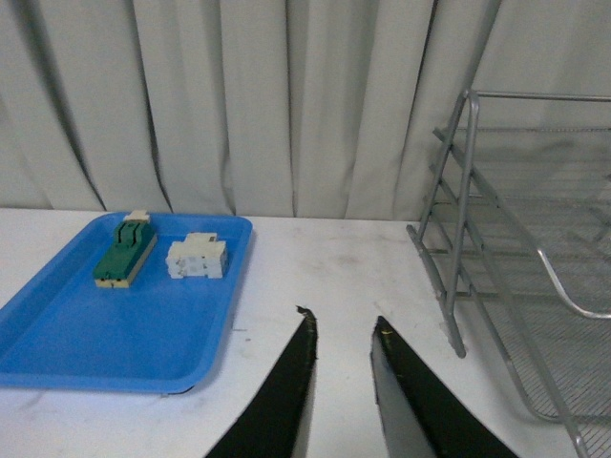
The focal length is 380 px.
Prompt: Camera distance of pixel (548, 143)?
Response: The range from the camera to pixel (548, 143) is 57.8cm.

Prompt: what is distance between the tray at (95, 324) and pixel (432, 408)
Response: The distance separating the tray at (95, 324) and pixel (432, 408) is roughly 49.2cm.

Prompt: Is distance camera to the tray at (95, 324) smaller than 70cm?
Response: Yes

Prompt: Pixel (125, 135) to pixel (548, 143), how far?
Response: The segment joining pixel (125, 135) and pixel (548, 143) has a length of 65.3cm.

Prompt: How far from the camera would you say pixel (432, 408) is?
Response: Pixel (432, 408) lies at roughly 6.7cm from the camera.

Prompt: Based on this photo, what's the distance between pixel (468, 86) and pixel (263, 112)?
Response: The direct distance between pixel (468, 86) and pixel (263, 112) works out to 29.7cm.

